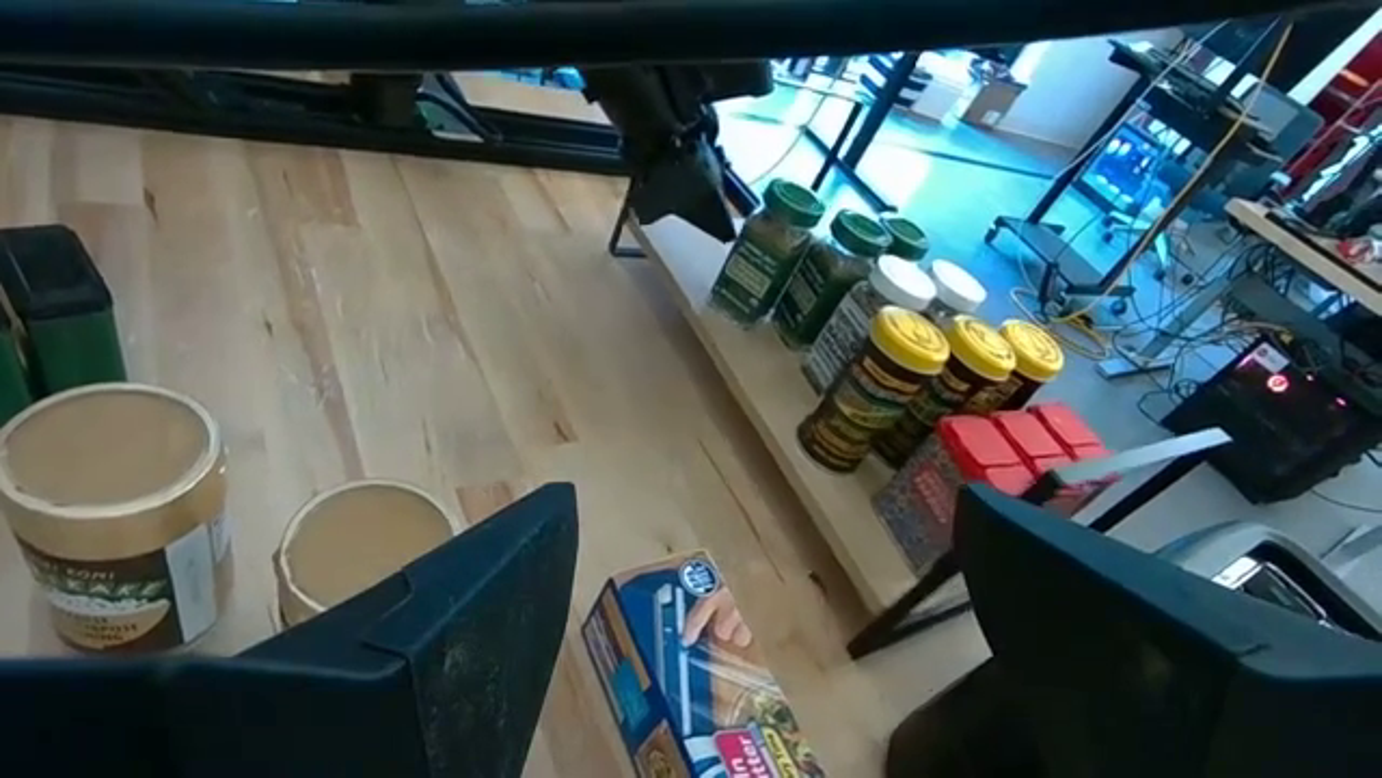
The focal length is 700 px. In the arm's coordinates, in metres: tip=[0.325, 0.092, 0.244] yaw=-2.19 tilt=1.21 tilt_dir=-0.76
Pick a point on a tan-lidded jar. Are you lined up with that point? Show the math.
Tan-lidded jar: pixel (372, 521)
Going straight down, the gripper lands: below the image
Offset right in the image ≈ -0.080 m
Offset up in the image ≈ 0.086 m
Image right, in the arm's axes = (cos(yaw), sin(yaw)) = (cos(-2.19), sin(-2.19)) = (-0.580, -0.814)
Image up, in the arm's axes = (-sin(yaw), cos(yaw)) = (0.814, -0.580)
Move = offset right · image right + offset up · image up = -0.080 · (-0.580, -0.814) + 0.086 · (0.814, -0.580) = (0.116, 0.015) m
Goal = tip + move = (0.325, 0.092) + (0.116, 0.015) = (0.441, 0.107) m
Length of the move = √(0.116² + 0.015²) = 0.117 m
Lined up (within 0.02 m)? 0.117 ≥ 0.02, so no
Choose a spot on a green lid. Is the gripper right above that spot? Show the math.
Green lid: pixel (789, 197)
Going straight down, the gripper lands: below the image
Offset right in the image ≈ 0.098 m
Offset up in the image ≈ 0.395 m
Image right, in the arm's axes = (cos(yaw), sin(yaw)) = (cos(-2.19), sin(-2.19)) = (-0.580, -0.814)
Image up, in the arm's axes = (-sin(yaw), cos(yaw)) = (0.814, -0.580)
Move = offset right · image right + offset up · image up = 0.098 · (-0.580, -0.814) + 0.395 · (0.814, -0.580) = (0.265, -0.309) m
Goal = tip + move = (0.325, 0.092) + (0.265, -0.309) = (0.590, -0.217) m
Length of the move = √(0.265² + (-0.309)²) = 0.407 m
Lined up (within 0.02 m)? 0.407 ≥ 0.02, so no
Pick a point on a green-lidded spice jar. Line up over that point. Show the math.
Green-lidded spice jar: pixel (774, 236)
Going straight down, the gripper lands: below the image
Offset right in the image ≈ 0.096 m
Offset up in the image ≈ 0.379 m
Image right, in the arm's axes = (cos(yaw), sin(yaw)) = (cos(-2.19), sin(-2.19)) = (-0.580, -0.814)
Image up, in the arm's axes = (-sin(yaw), cos(yaw)) = (0.814, -0.580)
Move = offset right · image right + offset up · image up = 0.096 · (-0.580, -0.814) + 0.379 · (0.814, -0.580) = (0.253, -0.298) m
Goal = tip + move = (0.325, 0.092) + (0.253, -0.298) = (0.578, -0.206) m
Length of the move = √(0.253² + (-0.298)²) = 0.391 m
Lined up before the move (within 0.02 m)? 0.391 ≥ 0.02, so no
